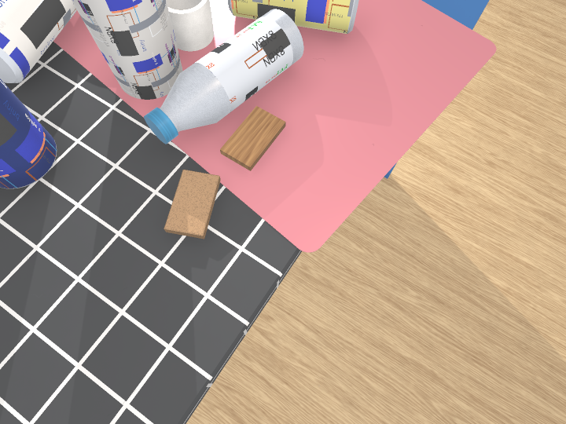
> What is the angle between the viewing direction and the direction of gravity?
about 23°
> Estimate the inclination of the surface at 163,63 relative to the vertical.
about 2°
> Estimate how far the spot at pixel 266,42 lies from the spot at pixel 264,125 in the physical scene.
about 74 millimeters
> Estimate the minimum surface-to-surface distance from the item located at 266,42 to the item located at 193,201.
about 27 millimeters
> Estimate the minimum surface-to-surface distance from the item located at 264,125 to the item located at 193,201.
about 23 millimeters
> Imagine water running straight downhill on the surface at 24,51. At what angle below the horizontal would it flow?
about 89°
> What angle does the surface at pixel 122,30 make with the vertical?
about 2°
